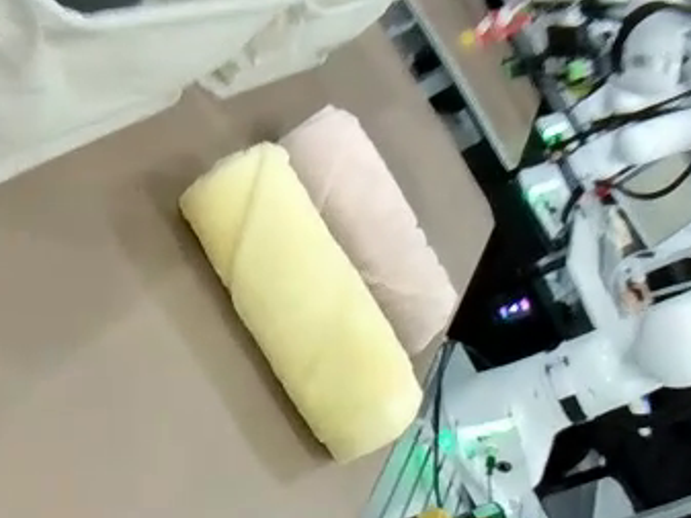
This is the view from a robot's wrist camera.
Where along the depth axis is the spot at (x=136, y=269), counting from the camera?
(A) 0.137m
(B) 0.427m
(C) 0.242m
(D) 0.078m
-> (B) 0.427m
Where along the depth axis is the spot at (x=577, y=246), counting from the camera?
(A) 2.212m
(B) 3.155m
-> (A) 2.212m
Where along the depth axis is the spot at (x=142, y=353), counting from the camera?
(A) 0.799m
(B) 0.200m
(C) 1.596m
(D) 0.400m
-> (D) 0.400m
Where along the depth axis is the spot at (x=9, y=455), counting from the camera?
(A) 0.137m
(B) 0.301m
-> (B) 0.301m
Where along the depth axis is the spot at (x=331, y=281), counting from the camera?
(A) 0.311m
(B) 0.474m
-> (B) 0.474m
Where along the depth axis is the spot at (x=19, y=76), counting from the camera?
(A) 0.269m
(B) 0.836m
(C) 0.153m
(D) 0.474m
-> (A) 0.269m
